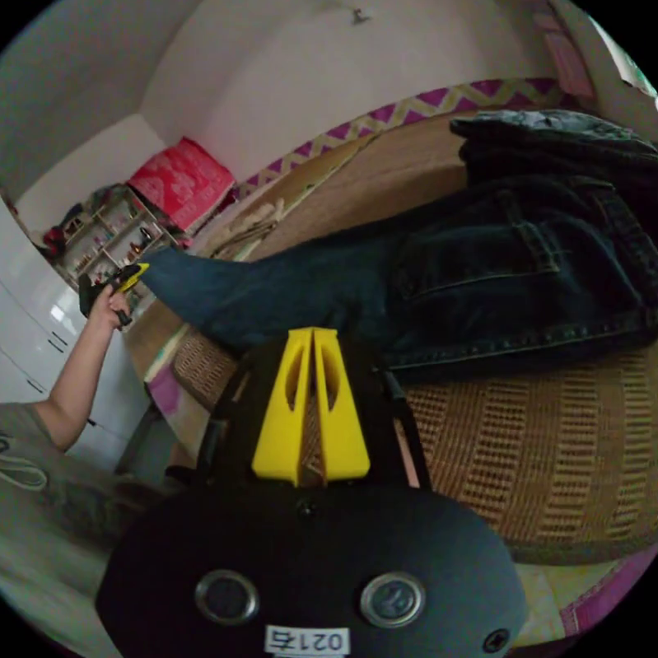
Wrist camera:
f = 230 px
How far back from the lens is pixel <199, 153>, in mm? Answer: 1999 millimetres
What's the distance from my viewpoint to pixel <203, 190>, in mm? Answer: 2126 millimetres
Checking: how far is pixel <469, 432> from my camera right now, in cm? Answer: 14.8 centimetres
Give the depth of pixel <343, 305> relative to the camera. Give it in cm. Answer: 30.4 centimetres
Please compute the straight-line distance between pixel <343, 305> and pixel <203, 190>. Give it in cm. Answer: 277.1 centimetres
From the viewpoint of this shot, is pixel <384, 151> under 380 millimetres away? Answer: No
